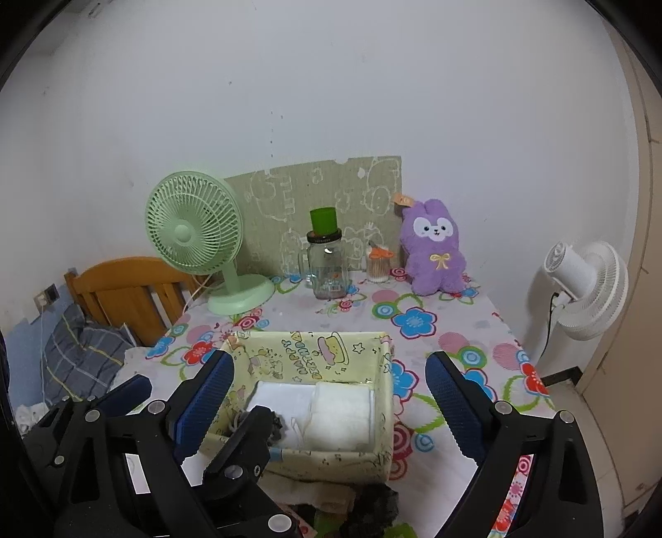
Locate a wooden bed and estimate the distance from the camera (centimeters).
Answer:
(128, 290), 72.6 centimeters

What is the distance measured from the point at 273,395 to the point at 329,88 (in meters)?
0.608

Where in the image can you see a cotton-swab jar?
(379,265)

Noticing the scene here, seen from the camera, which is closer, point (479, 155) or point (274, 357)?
point (274, 357)

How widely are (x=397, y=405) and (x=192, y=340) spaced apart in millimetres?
402

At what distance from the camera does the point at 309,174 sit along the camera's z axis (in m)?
0.555

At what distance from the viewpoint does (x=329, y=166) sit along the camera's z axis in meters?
0.542

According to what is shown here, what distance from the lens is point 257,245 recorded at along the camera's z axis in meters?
0.649

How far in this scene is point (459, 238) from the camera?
58.7 cm

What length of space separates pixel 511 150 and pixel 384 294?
0.506 metres

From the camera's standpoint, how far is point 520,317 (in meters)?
0.675

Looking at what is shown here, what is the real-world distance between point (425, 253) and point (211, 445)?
47.8cm

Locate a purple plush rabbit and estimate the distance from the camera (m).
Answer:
(435, 248), 0.481 m

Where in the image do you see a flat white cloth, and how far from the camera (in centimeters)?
(281,395), 30.7 centimeters

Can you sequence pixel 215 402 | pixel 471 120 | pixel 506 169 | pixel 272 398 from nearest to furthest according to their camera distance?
pixel 215 402
pixel 272 398
pixel 471 120
pixel 506 169

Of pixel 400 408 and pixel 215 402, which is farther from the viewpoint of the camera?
pixel 400 408

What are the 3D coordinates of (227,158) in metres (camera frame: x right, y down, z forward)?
(-0.252, -0.311, 0.543)

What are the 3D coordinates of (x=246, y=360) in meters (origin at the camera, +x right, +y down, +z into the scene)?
(-0.108, 0.101, 0.310)

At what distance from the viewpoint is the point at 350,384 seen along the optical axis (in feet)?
0.973

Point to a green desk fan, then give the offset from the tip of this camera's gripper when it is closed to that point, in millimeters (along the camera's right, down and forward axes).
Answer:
(199, 236), offset (-231, -120, 276)

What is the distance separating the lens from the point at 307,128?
1.648ft

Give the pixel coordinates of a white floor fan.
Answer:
(588,282)

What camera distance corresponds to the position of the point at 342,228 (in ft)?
1.999
